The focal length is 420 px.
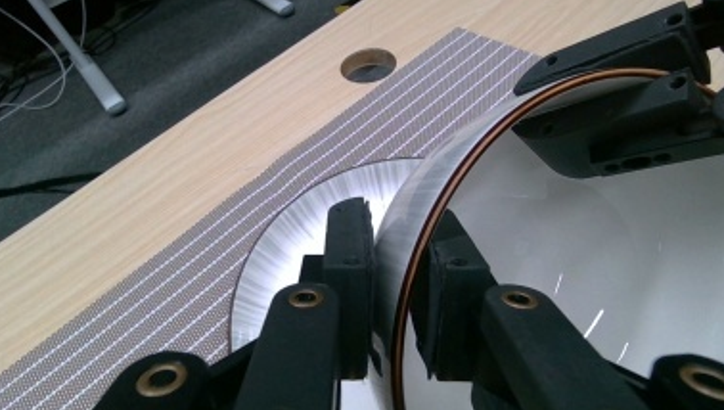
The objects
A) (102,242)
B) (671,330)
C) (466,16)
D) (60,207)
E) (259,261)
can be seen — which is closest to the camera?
(671,330)

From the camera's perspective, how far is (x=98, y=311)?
25.9 cm

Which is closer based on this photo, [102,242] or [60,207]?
[102,242]

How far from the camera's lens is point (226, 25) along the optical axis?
1.72 meters

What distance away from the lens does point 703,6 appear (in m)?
0.10

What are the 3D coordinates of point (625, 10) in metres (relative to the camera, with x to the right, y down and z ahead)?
(0.228, -0.168, 0.367)

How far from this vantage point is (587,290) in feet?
0.46

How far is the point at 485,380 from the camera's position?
0.06m

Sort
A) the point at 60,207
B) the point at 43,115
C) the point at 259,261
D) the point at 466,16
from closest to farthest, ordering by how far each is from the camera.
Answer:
the point at 259,261
the point at 60,207
the point at 466,16
the point at 43,115

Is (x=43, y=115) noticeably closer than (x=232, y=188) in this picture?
No

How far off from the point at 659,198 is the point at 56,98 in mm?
1947

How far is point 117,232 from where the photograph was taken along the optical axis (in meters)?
0.30

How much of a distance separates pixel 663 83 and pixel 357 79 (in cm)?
30.4

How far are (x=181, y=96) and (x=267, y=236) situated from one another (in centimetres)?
141.9

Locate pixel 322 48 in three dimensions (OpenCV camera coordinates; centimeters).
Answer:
(-3.8, -14.8, 39.7)

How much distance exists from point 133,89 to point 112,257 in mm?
1493

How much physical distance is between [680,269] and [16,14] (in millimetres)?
1995

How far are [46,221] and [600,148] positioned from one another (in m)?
0.37

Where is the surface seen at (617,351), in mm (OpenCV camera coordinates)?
(83, 48, 135)

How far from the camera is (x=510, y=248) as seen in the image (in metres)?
0.14

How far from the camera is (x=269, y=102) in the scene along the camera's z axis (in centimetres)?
36.1

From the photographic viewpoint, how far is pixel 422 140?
1.007 feet

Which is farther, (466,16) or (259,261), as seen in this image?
(466,16)
